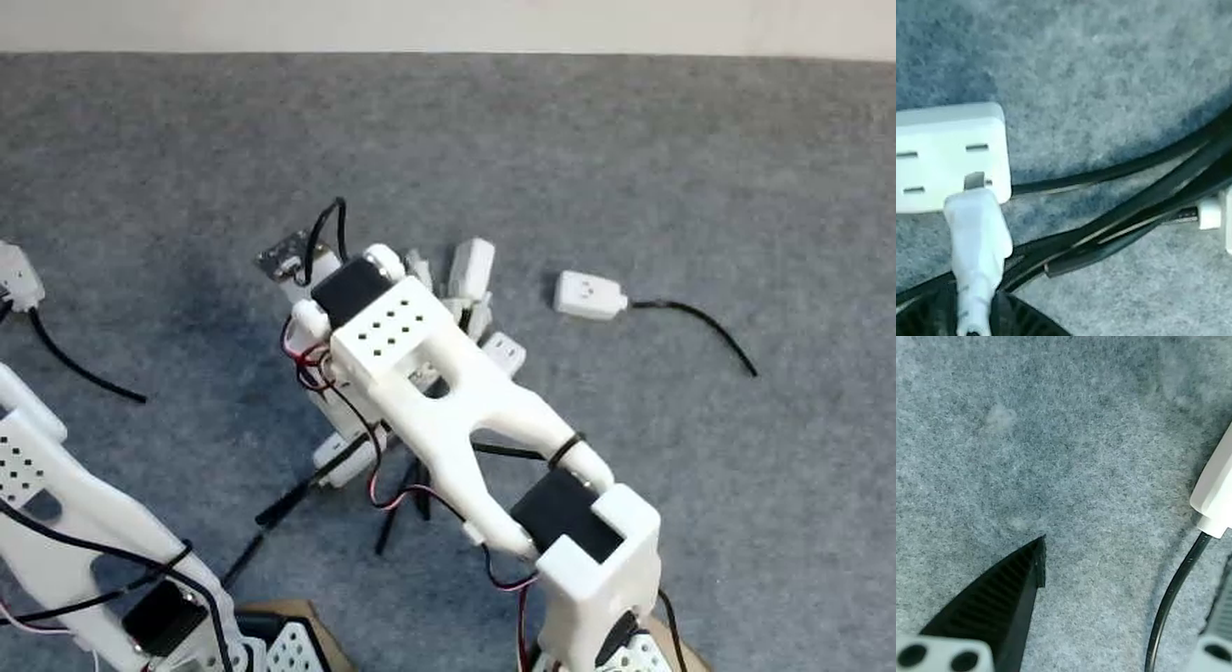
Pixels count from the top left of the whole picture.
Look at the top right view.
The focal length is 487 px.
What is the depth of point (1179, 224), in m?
0.190
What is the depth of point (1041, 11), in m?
0.153
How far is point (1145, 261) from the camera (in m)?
0.198
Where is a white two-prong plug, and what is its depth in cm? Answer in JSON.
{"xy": [980, 240], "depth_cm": 13.0}
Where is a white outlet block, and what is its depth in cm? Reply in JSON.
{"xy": [921, 155], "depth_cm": 15.6}
